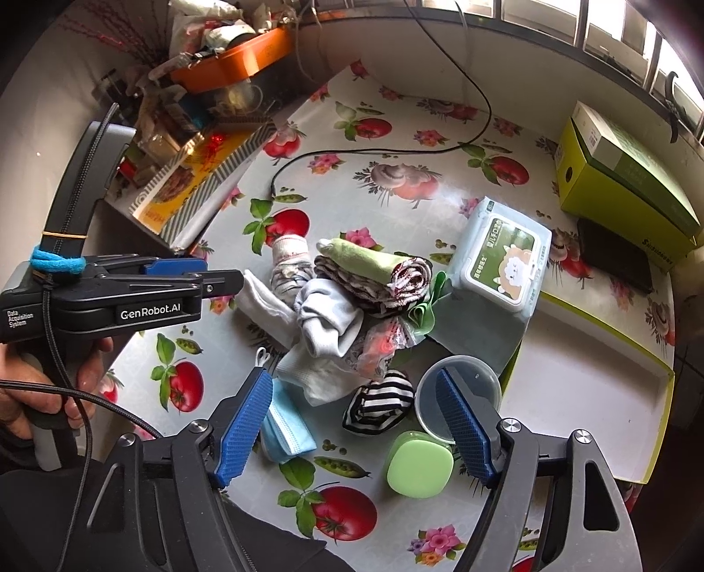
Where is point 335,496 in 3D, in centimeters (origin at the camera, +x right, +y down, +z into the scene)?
(-1.6, 19.9, 22.1)

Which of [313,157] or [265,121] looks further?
[265,121]

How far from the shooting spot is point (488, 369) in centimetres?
18.9

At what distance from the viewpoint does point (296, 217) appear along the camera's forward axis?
360mm

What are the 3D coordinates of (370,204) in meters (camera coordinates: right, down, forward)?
(0.026, -0.126, 0.346)

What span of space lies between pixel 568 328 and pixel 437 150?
1.057 feet

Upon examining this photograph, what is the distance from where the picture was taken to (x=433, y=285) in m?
0.244

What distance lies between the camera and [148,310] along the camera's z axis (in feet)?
0.341

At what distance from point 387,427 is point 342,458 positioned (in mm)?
59

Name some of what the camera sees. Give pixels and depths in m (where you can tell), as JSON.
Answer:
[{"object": "clear plastic tub", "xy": [480, 383]}, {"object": "striped sock", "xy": [379, 403], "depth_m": 0.221}, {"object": "green box", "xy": [625, 176]}, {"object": "green case", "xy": [420, 464], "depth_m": 0.172}]

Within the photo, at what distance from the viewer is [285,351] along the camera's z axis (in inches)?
11.44

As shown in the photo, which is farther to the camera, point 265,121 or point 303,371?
point 265,121

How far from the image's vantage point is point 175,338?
12.79 inches

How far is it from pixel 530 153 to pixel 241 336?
1.782ft

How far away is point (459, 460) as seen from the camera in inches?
8.50

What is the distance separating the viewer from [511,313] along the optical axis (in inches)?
7.91

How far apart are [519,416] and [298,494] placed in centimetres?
24.2

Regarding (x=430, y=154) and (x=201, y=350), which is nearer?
(x=201, y=350)
